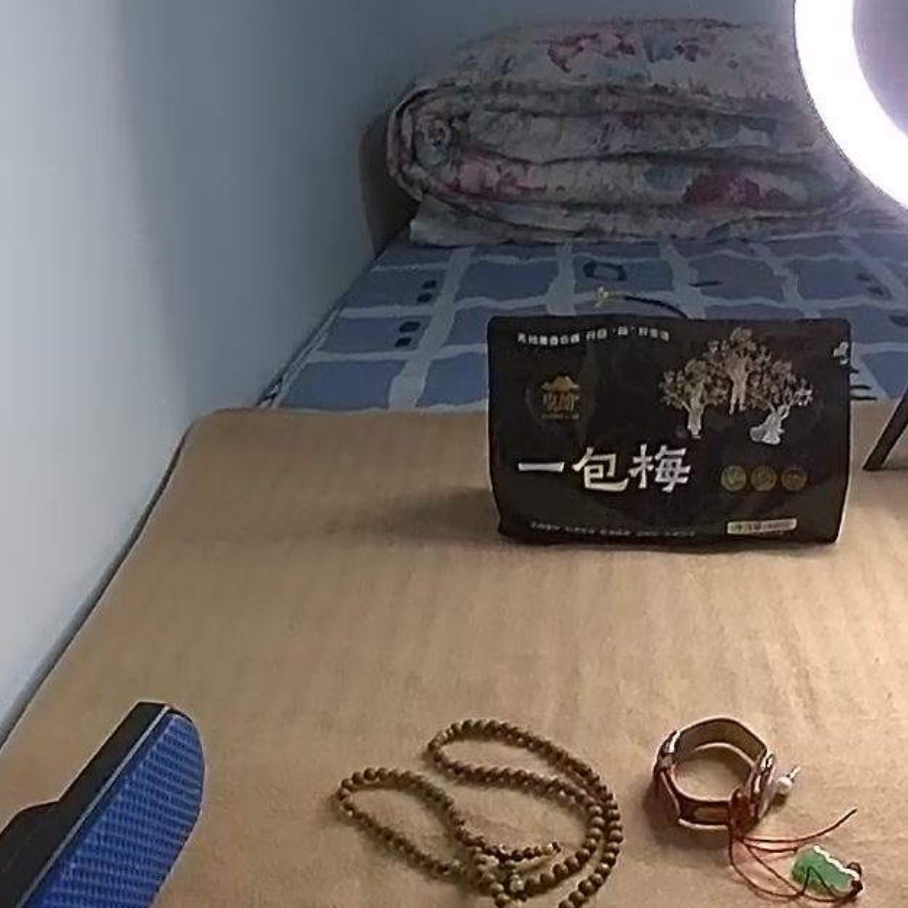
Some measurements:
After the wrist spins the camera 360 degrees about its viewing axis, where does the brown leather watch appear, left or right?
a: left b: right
b
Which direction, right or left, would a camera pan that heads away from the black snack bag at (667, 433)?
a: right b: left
b
